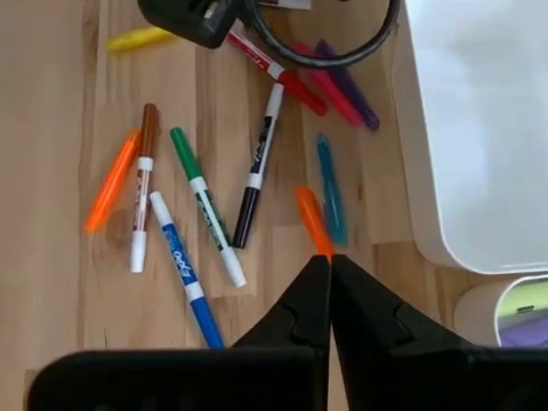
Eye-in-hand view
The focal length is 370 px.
Checking: how far is the spot at (328,226) from the spot at (85,290)? (in inches) Answer: Around 7.6 in.
I'd like the distance from the camera to the spot at (180,119). (in inches) Answer: 12.3 in, roughly.
The spot at (154,259): more than 15 in from the lens or not? (yes/no) Answer: No.
The spot at (154,259) and the spot at (180,119): distance? (in inches) Answer: roughly 4.6 in
What depth would a depth sensor at the camera report for the spot at (317,134)? (in inches) Answer: Approximately 11.6 in.
How far back from the lens is the spot at (85,290)? (in inches) Answer: Roughly 11.5 in from the viewpoint.
